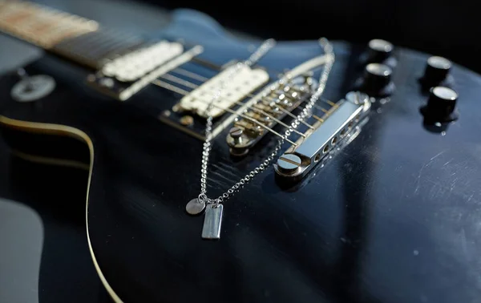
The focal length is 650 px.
Query: What length does the rectangular dog tag pendant have? No need to be exact. Use a full sentence.
Result: The actual length of the rectangular dog tag pendant is close to 21 millimetres.
Query: How much jaw opening does the rectangular dog tag pendant require? No need to be exact. Use a full sentence.
Result: Measured across, the rectangular dog tag pendant comes to 10 millimetres.
